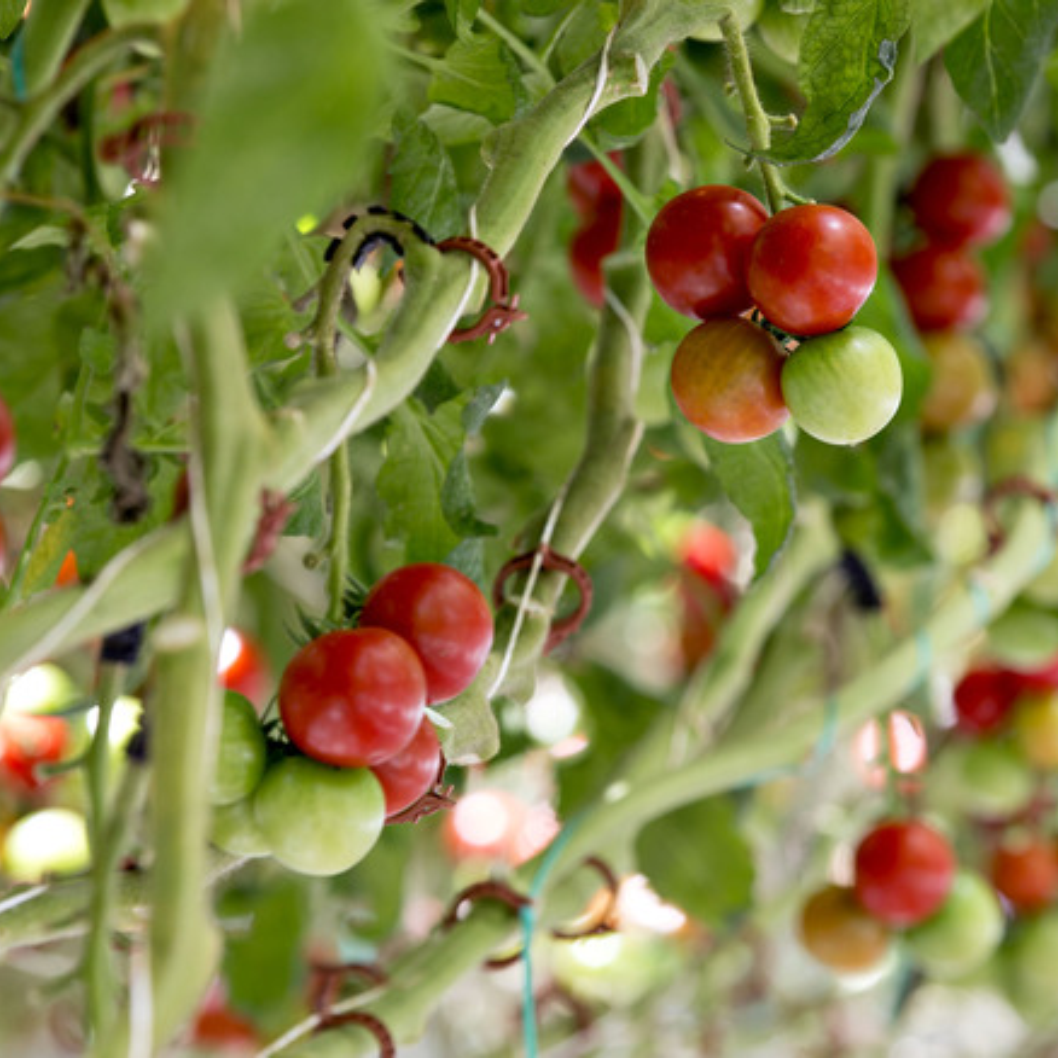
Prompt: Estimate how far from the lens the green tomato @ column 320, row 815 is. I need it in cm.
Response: 75.4 cm

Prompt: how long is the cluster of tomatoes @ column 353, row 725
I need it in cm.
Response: 13.2 cm

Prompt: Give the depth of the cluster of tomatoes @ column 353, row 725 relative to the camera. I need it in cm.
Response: 74.7 cm

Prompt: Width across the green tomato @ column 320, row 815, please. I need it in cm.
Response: 4.9 cm

